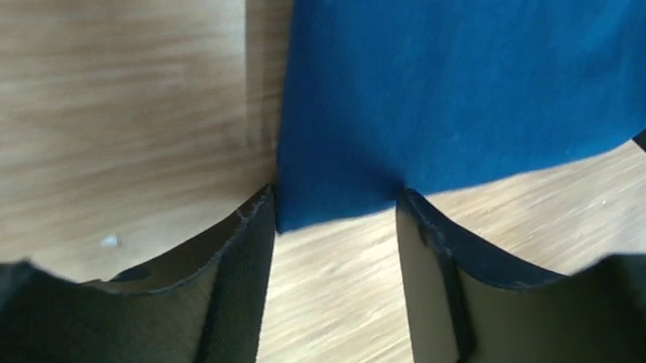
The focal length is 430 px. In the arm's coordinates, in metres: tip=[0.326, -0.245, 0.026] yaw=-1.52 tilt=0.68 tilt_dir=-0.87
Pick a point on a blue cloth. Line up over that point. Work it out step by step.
Blue cloth: at (490, 28)
Where the gripper would land: (328, 185)
Gap right in the image ≈ 0.073 m
Gap up in the image ≈ 0.048 m
Image right, in the arm's axes = (cos(yaw), sin(yaw)) = (cos(-1.52), sin(-1.52)) = (0.051, -0.999)
Image up, in the arm's axes = (-sin(yaw), cos(yaw)) = (0.999, 0.051)
Move = gap right × image right + gap up × image up = 0.073 × (0.051, -0.999) + 0.048 × (0.999, 0.051) = (0.052, -0.070) m
New position = tip + move = (0.326, -0.245) + (0.052, -0.070) = (0.378, -0.315) m
Distance to move = √(0.052² + (-0.070)²) = 0.087 m
Already lined up (within 0.02 m)? 0.087 ≥ 0.02, so no
